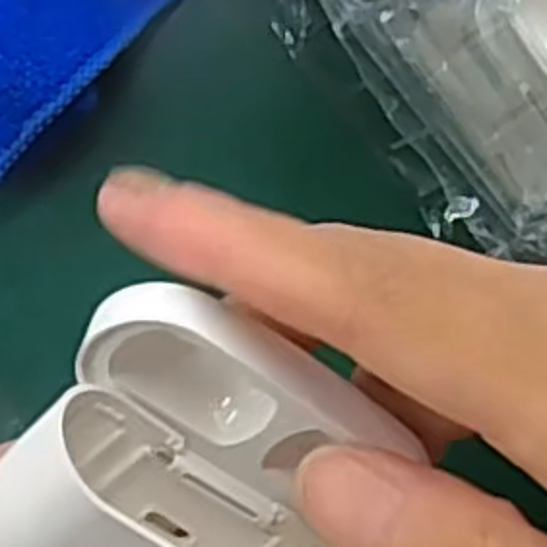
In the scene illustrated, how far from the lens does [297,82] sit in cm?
31.2

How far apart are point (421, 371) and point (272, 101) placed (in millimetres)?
174

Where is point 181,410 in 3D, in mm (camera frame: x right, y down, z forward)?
(-15, 22, 178)

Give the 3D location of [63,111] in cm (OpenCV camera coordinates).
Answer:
(-5.3, -4.1, 27.3)

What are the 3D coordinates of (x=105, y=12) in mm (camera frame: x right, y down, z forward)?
(-44, -69, 282)

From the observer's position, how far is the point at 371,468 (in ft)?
0.546

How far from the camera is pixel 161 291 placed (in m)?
0.164

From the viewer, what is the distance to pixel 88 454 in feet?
0.563

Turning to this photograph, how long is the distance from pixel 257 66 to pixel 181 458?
0.162 meters

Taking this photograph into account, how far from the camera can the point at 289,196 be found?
31.9cm

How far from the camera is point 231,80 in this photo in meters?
0.312

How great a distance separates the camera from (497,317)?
0.500 ft

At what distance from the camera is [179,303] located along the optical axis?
164 mm

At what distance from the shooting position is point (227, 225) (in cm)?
16.1
